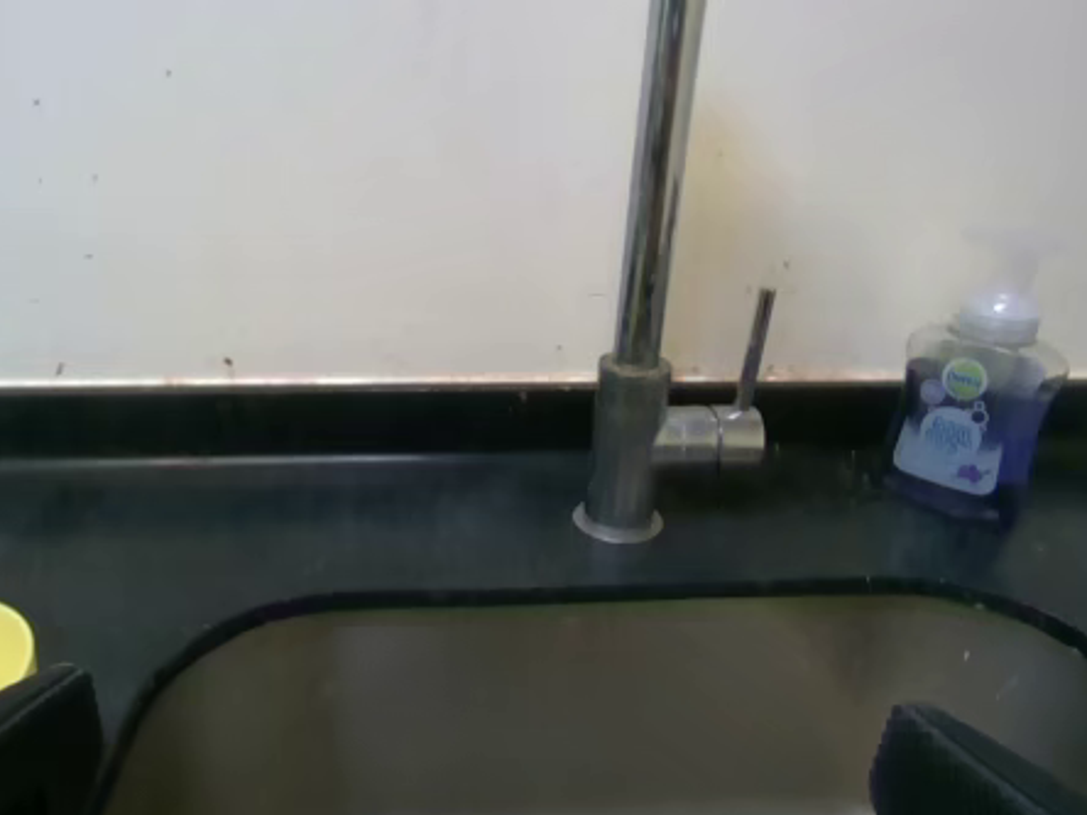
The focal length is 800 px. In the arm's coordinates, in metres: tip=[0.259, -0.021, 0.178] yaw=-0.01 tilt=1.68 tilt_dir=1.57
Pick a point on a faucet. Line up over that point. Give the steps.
Faucet: pixel (649, 245)
Going straight down, the gripper lands: below the picture
Error right in the picture ≈ 0.050 m
Error up in the picture ≈ 0.296 m
Picture right, in the arm's axes = (cos(yaw), sin(yaw)) = (cos(-0.01), sin(-0.01)) = (1.000, -0.010)
Picture up, in the arm's axes = (-sin(yaw), cos(yaw)) = (0.010, 1.000)
Move = error right × picture right + error up × picture up = 0.050 × (1.000, -0.010) + 0.296 × (0.010, 1.000) = (0.053, 0.295) m
New position = tip + move = (0.259, -0.021) + (0.053, 0.295) = (0.312, 0.274) m
Length of the move = √(0.053² + 0.295²) = 0.300 m
Lined up before the move (within 0.02 m)? 0.300 ≥ 0.02, so no
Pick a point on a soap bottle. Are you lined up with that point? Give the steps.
Soap bottle: pixel (978, 405)
Going straight down, the gripper lands: below the picture
Error right in the picture ≈ 0.229 m
Error up in the picture ≈ 0.321 m
Picture right, in the arm's axes = (cos(yaw), sin(yaw)) = (cos(-0.01), sin(-0.01)) = (1.000, -0.010)
Picture up, in the arm's axes = (-sin(yaw), cos(yaw)) = (0.010, 1.000)
Move = error right × picture right + error up × picture up = 0.229 × (1.000, -0.010) + 0.321 × (0.010, 1.000) = (0.232, 0.319) m
New position = tip + move = (0.259, -0.021) + (0.232, 0.319) = (0.491, 0.298) m
Length of the move = √(0.232² + 0.319²) = 0.394 m
Lined up (within 0.02 m)? 0.394 ≥ 0.02, so no
